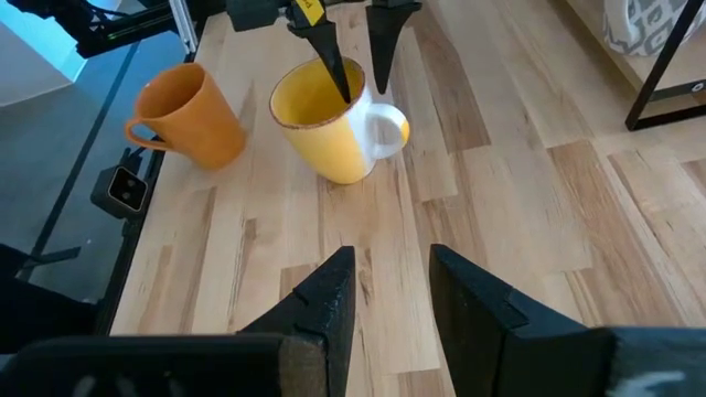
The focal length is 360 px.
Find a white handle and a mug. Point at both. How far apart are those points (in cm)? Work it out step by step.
White handle: at (626, 32), depth: about 28.4 cm
Mug: at (324, 122), depth: about 28.6 cm
Offset in the image plane: about 25.2 cm
Depth offset = 28.6 - 28.4 = 0.2 cm
Straight-line distance = sqrt(offset in the image plane^2 + depth offset^2) = sqrt(25.2^2 + 0.2^2) = 25.2 cm
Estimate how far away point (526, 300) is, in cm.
7.1
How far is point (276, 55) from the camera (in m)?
0.540
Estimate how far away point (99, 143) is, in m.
2.165
